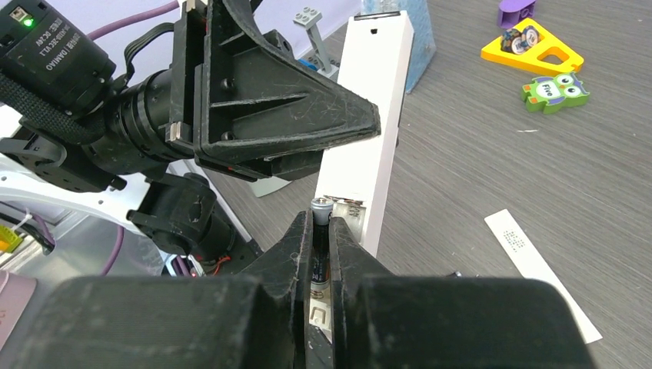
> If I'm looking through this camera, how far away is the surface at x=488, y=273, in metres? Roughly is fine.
0.37
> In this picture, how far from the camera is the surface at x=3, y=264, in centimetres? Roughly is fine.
61
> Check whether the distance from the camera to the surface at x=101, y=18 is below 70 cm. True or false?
True
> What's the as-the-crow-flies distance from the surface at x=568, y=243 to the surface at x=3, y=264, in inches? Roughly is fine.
35
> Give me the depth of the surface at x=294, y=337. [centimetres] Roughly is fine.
7
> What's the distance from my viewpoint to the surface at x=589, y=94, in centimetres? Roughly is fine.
43
